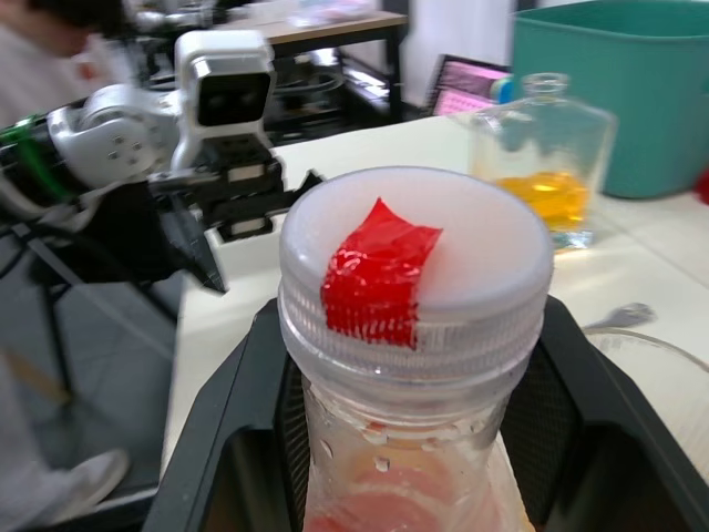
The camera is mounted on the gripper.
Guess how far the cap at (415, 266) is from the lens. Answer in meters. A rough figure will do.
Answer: about 0.06 m
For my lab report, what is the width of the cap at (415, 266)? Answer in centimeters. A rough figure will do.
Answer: about 4 cm
